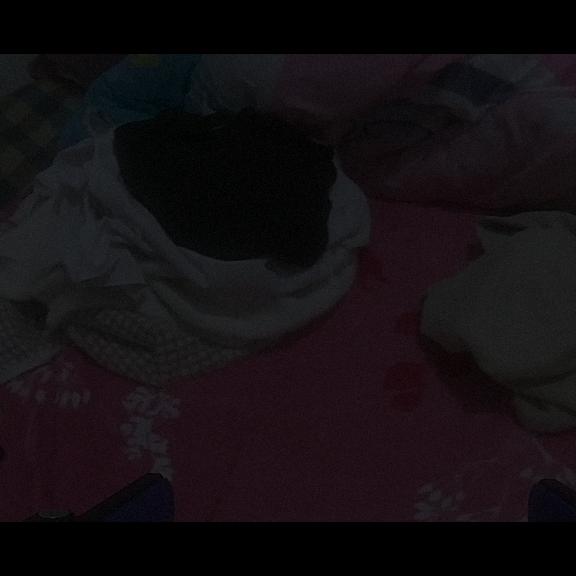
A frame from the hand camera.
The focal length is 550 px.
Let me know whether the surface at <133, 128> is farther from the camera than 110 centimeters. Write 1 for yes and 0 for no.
0

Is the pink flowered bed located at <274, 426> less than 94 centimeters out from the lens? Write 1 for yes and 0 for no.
1

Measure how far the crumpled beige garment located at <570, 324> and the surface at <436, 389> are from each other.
around 17.4 centimeters

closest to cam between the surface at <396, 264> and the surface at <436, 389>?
the surface at <436, 389>

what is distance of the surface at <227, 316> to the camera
around 63.5 centimeters

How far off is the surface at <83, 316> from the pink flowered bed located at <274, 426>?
around 26.4 centimeters

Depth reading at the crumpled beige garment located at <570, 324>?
around 55.5 centimeters

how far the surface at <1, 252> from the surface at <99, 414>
around 28.9 centimeters

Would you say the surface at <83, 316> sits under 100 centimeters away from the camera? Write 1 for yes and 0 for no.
1

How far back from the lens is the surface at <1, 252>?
around 70.4 centimeters

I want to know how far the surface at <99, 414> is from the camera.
around 60.6 centimeters

